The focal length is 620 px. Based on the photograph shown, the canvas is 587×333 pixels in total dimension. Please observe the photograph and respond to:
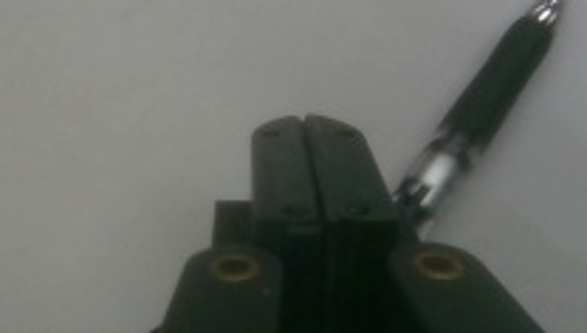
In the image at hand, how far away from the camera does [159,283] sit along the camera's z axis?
0.137m

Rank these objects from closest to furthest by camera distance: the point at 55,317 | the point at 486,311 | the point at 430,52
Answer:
1. the point at 486,311
2. the point at 55,317
3. the point at 430,52

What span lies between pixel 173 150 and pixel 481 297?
98mm

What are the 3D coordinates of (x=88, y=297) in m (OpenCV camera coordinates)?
(-0.046, 0.029, 0.135)

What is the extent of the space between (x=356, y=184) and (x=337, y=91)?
75 millimetres

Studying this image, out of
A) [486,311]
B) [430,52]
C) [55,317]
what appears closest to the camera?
[486,311]

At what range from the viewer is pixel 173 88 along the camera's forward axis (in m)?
0.157

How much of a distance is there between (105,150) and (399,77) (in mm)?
77

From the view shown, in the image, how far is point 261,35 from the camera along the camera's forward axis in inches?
6.46

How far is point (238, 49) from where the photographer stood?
0.162 meters

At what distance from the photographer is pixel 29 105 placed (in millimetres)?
154

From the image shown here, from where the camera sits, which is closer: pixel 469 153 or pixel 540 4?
pixel 469 153

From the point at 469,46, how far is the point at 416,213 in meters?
0.053

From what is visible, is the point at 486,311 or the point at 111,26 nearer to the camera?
the point at 486,311

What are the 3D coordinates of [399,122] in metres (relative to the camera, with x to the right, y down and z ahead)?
(0.026, -0.011, 0.154)

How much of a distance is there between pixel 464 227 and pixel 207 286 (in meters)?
0.091

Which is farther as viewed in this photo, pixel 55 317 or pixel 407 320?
pixel 55 317

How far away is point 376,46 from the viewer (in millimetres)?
163

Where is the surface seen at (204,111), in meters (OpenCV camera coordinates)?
(-0.023, -0.014, 0.155)

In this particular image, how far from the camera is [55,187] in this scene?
0.478 feet

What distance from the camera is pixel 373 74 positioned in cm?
16.0

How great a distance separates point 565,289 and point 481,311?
8.4 cm

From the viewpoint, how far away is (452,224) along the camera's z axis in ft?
0.474
